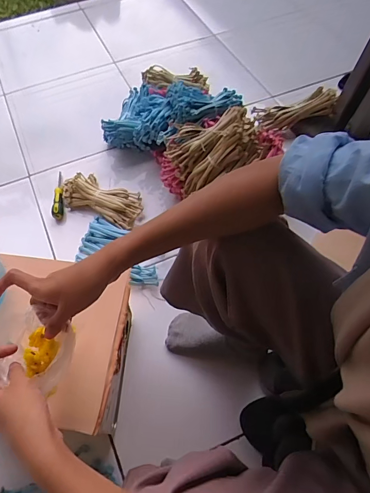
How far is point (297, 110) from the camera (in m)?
0.934
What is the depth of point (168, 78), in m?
1.069
